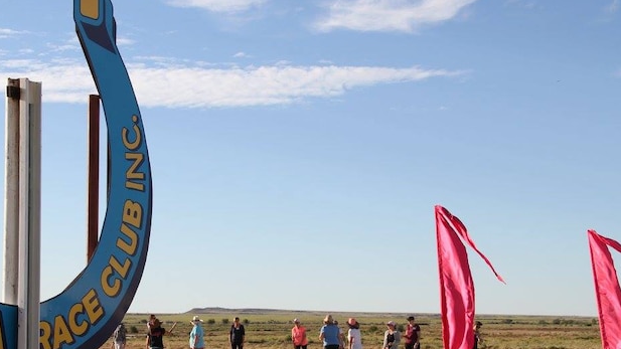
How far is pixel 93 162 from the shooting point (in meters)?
7.44

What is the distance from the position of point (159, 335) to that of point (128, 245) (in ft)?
43.5

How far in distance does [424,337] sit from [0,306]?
60442mm

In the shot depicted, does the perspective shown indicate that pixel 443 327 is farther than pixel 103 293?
Yes

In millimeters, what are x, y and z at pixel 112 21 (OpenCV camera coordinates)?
(-1521, -1173, 7167)

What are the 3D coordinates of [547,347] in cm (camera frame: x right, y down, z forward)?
(1255, 919, 4993)

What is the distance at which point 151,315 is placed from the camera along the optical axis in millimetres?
20099

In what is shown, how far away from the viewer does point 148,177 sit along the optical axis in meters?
7.22

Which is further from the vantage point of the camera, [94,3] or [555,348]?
[555,348]

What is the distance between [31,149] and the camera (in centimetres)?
639

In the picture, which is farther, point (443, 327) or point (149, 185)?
point (443, 327)

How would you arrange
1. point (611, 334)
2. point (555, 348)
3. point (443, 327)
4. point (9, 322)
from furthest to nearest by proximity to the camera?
1. point (555, 348)
2. point (611, 334)
3. point (443, 327)
4. point (9, 322)

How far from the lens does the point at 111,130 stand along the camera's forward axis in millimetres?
6987

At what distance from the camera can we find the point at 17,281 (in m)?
6.32

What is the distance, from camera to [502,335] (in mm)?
74550

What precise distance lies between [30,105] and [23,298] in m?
1.33

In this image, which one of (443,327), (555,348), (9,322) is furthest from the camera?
(555,348)

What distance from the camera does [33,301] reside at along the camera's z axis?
6.25 meters

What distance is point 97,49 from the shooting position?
696 centimetres

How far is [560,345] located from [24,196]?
51136mm

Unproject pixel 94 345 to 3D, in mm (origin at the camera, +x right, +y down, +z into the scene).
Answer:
(-1580, 1249, 6772)

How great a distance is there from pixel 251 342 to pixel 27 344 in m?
48.3

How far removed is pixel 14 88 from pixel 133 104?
1023 millimetres
